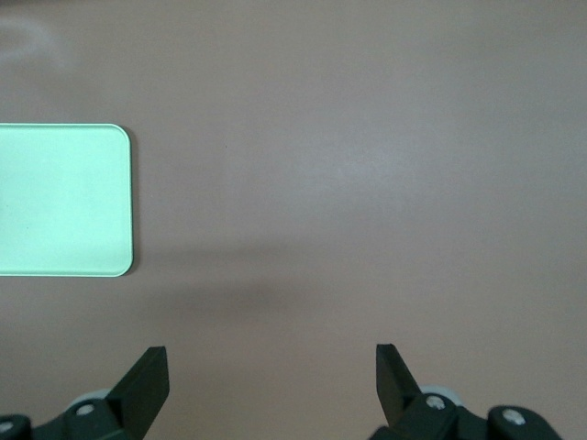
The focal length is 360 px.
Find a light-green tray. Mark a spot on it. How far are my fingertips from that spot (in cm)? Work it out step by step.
Where the fingertips would meet: pixel (272, 350), depth ≈ 16.4 cm
Light-green tray: pixel (66, 194), depth ≈ 61.7 cm
Forward = object depth − fingertip depth = 61.7 − 16.4 = 45.3 cm
Right of the fingertips ≈ -39.1 cm
Down from the fingertips ≈ -10.7 cm
Total distance = √(forward² + right² + down²) = √(45.3² + (-39.1)² + (-10.7)²) = 60.8 cm
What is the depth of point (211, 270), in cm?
62.3
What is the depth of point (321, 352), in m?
0.63
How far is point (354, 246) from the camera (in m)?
0.62
